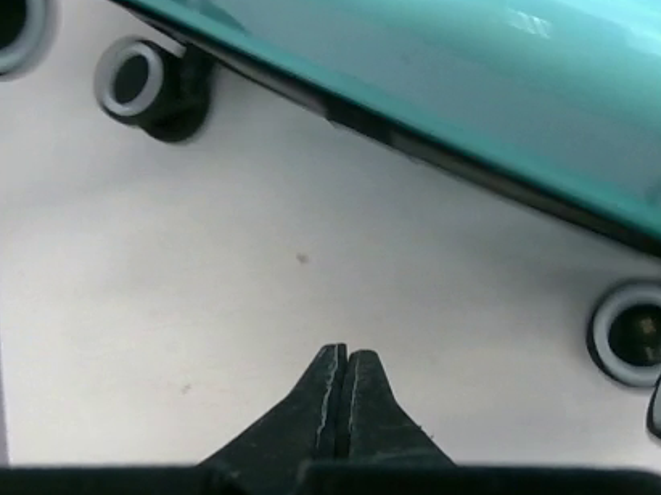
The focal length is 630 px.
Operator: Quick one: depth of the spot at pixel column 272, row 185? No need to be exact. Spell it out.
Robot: Four hundred thirty millimetres
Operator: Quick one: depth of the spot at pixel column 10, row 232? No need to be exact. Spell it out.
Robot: Five hundred two millimetres
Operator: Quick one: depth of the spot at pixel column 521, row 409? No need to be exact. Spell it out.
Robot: Three hundred fifty-six millimetres
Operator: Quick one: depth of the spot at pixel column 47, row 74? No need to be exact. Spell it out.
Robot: Five hundred six millimetres
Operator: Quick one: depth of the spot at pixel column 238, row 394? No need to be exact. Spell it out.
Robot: Four hundred nineteen millimetres
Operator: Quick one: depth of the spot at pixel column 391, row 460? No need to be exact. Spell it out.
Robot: Seventy-nine millimetres
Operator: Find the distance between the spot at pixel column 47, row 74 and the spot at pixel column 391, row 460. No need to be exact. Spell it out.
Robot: Five hundred seven millimetres
